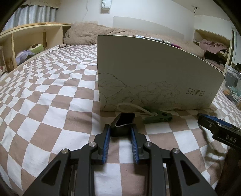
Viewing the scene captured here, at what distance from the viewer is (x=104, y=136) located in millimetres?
89

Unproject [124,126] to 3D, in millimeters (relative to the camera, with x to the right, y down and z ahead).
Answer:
(6, 26, 102)

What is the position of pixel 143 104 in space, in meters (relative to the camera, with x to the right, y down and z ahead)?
(0.038, 0.001, 0.146)

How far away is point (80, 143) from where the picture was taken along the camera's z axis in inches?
3.65

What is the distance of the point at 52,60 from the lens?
1.197ft

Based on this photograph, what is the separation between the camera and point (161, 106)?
0.152 metres

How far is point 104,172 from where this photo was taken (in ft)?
0.237

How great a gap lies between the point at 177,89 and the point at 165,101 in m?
0.030

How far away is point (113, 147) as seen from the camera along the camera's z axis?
0.096 m

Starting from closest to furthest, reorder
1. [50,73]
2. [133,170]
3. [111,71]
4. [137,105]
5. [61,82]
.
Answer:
[133,170] → [111,71] → [137,105] → [61,82] → [50,73]

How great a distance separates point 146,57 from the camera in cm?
9.7

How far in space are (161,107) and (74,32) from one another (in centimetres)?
112.5

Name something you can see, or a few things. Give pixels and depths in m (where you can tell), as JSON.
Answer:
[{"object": "cream shoe box", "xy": [150, 71], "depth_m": 0.109}, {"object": "small hollow black cap", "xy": [123, 124], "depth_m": 0.112}, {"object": "wooden shelf", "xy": [30, 39]}, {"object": "checked bed cover", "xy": [52, 90], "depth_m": 0.164}, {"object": "beige blanket", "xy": [93, 33], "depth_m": 0.752}]

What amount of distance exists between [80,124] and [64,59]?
43.6cm

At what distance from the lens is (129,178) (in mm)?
68

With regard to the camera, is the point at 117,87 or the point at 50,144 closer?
the point at 50,144

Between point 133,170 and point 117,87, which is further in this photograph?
point 117,87

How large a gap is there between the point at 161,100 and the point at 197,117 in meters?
0.103
